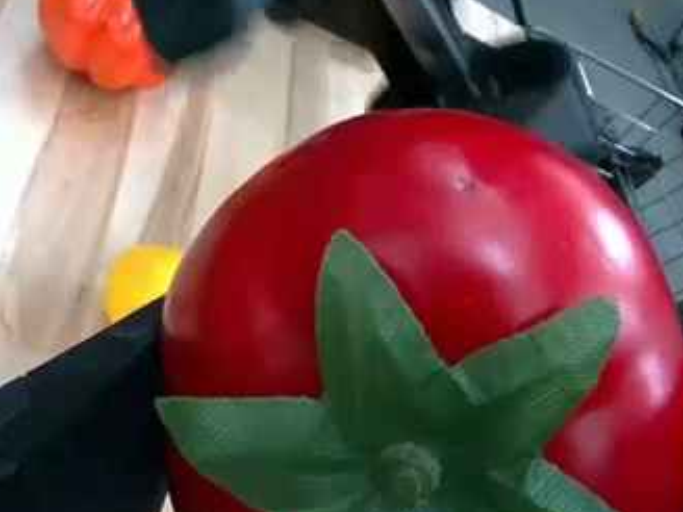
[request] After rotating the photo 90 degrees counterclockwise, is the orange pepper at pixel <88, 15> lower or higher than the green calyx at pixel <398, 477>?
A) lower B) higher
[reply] A
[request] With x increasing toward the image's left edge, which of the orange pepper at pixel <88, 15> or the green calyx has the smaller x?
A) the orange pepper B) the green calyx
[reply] B
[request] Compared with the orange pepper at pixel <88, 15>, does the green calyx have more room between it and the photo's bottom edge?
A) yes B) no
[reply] B
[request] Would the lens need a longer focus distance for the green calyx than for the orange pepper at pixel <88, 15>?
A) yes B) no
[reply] B
